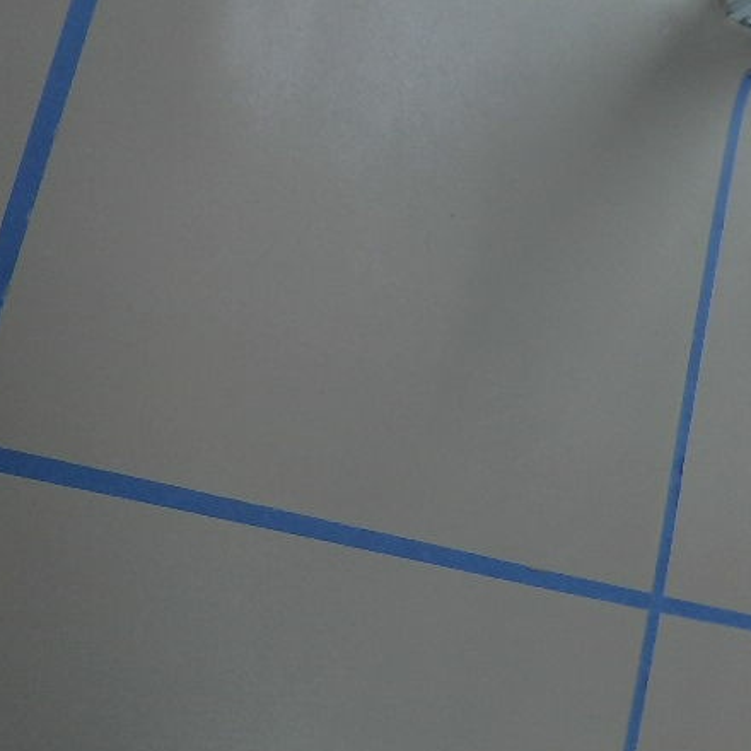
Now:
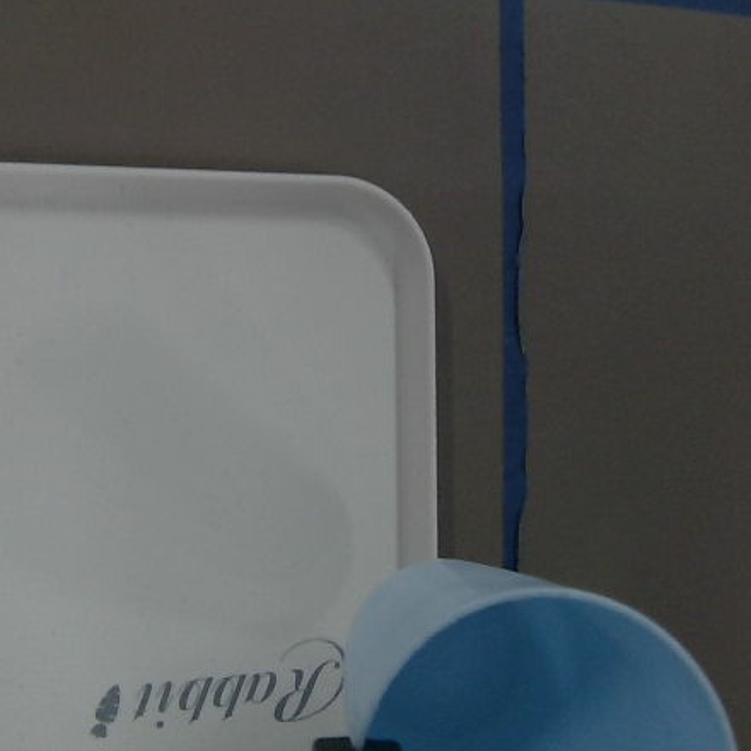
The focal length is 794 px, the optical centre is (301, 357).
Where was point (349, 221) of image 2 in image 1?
out of view
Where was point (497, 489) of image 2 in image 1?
out of view
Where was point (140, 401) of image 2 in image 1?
out of view
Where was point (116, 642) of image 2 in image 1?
out of view
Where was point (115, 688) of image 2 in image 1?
out of view
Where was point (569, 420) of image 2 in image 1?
out of view
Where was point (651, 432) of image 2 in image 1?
out of view
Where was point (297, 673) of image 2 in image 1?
out of view
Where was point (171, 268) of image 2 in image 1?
out of view
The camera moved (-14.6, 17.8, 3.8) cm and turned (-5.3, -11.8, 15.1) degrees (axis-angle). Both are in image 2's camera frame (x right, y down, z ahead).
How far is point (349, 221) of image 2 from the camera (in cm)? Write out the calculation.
In image 1: out of view, so can't triangulate
Estimated depth ≈ 28.4 cm
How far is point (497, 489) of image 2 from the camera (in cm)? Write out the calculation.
In image 1: out of view, so can't triangulate
Estimated depth ≈ 29.6 cm
